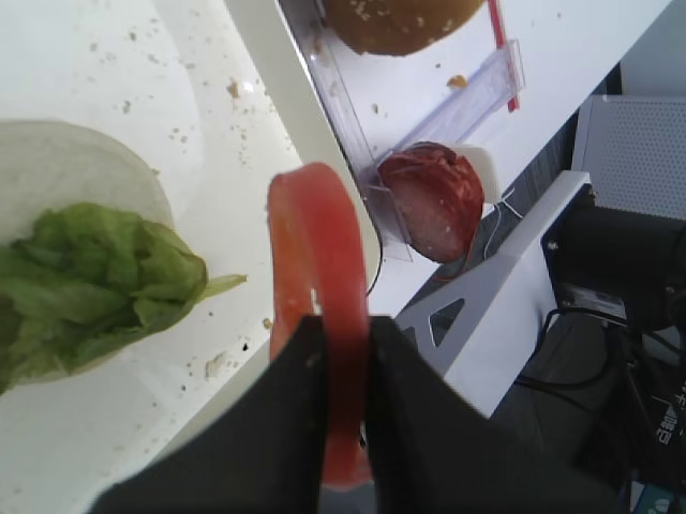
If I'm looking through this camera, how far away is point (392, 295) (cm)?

35.0 centimeters

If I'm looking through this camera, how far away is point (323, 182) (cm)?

11.1 centimeters

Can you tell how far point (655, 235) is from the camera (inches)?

15.1 inches

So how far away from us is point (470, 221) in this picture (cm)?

26.4 centimeters

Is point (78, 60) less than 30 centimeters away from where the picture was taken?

Yes

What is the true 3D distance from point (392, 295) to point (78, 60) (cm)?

22.9 centimeters

